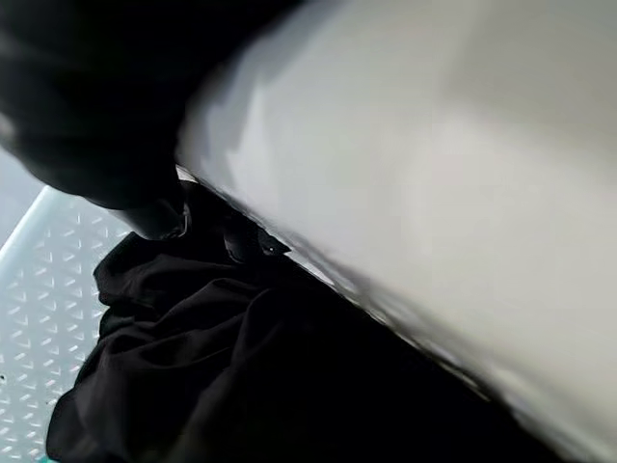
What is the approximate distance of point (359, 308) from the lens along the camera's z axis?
102 mm

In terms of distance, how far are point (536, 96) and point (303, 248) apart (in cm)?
4.4

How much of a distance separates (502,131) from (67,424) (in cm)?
15.8

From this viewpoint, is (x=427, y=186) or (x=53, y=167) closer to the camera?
(x=427, y=186)

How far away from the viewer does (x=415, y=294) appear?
0.05m

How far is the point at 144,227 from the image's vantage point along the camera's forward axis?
98 mm

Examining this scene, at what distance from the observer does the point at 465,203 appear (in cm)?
3.6

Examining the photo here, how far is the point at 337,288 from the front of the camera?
10.2cm

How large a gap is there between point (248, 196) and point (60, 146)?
0.04m

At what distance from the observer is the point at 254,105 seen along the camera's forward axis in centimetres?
5.4

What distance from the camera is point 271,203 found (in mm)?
60

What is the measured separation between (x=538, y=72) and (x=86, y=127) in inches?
2.95

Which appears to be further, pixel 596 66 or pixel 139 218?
pixel 139 218

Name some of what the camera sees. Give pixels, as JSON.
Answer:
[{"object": "black cloth", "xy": [194, 367]}]

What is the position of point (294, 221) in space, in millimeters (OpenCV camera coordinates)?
(0, -5, 60)

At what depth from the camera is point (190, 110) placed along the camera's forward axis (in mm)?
70

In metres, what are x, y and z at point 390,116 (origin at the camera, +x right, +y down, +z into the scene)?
(0.012, -0.017, 0.039)

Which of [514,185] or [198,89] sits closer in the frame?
[514,185]
